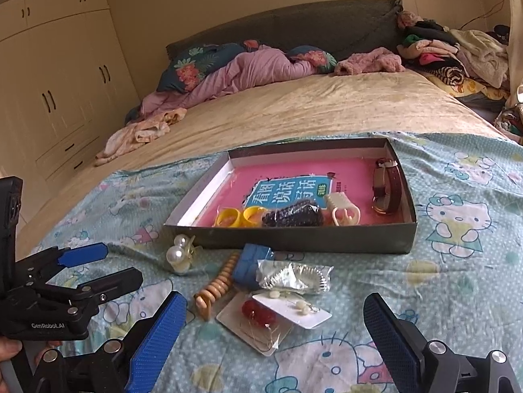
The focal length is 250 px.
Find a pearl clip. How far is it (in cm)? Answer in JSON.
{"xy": [180, 254], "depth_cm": 27.5}
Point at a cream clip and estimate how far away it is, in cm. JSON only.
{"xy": [343, 209], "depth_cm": 23.2}
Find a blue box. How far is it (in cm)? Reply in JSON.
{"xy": [253, 266], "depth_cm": 24.3}
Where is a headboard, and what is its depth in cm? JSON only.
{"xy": [290, 27], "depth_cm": 148.3}
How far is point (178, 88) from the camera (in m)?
1.248
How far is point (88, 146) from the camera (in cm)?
182.4
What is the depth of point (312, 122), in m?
0.607
